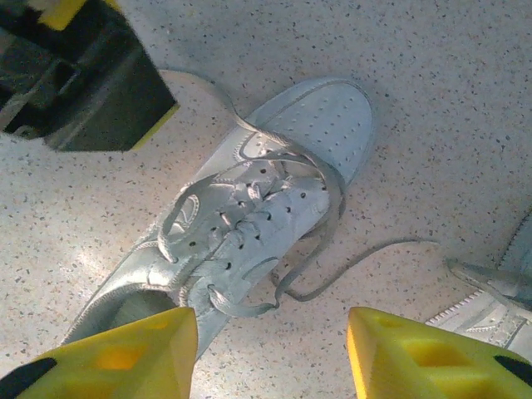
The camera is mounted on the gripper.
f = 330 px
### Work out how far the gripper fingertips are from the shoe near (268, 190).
Around 11.3 centimeters.

